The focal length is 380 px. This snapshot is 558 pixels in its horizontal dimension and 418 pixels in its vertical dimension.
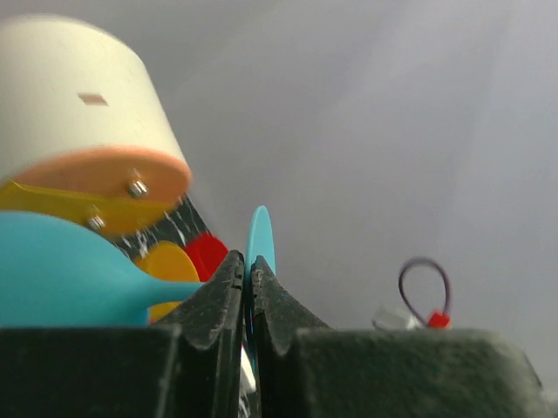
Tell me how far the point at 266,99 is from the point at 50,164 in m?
0.586

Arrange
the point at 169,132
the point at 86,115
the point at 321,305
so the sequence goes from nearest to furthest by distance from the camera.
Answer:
the point at 86,115 → the point at 169,132 → the point at 321,305

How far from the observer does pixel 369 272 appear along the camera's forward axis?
2.880 ft

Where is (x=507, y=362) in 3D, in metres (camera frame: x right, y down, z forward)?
(0.019, 0.013, 0.033)

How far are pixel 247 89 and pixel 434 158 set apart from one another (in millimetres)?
422

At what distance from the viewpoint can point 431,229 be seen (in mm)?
821

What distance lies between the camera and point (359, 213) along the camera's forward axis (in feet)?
2.787

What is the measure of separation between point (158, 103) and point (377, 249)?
1.950 ft

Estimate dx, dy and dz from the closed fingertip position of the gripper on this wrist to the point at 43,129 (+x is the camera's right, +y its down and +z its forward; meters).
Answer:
(-0.194, -0.089, 0.167)

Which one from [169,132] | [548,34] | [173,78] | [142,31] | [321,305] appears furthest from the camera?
[321,305]

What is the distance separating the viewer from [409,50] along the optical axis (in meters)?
0.748

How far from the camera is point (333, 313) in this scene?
3.039ft

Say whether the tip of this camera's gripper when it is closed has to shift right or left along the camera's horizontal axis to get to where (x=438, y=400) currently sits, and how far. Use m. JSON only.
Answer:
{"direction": "right", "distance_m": 0.026}

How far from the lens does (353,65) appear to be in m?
0.778

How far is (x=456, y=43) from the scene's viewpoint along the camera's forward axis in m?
0.727

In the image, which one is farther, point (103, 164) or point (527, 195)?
point (527, 195)

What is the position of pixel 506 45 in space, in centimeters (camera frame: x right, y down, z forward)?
(41.0, -29.6, 70.9)

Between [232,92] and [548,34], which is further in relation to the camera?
[232,92]

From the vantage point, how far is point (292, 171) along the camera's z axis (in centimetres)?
86.1

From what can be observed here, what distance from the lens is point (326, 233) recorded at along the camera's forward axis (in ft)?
2.884

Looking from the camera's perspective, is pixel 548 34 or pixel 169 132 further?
pixel 548 34

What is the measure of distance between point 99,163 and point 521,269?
2.695 feet

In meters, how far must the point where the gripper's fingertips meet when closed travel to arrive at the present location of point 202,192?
0.799

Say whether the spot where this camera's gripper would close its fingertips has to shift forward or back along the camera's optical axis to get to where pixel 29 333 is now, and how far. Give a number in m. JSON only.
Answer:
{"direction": "back", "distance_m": 0.117}

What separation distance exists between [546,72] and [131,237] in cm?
79.9

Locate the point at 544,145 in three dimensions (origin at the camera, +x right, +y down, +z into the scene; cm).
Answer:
(49.5, -11.8, 73.5)
